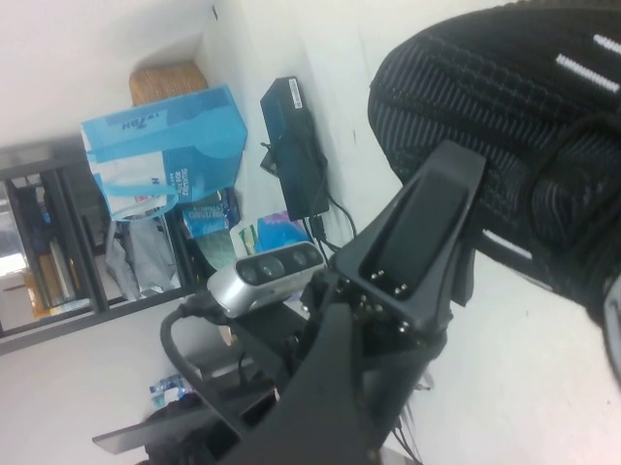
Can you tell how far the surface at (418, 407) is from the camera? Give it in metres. Approx. 0.797 metres
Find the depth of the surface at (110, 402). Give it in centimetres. Approx. 335.9 centimetres
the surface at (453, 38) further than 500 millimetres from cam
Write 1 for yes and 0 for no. 0
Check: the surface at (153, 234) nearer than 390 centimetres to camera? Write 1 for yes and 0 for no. 1
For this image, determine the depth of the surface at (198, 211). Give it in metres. Approx. 1.444 metres
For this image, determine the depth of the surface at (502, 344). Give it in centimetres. Approx. 59.1 centimetres
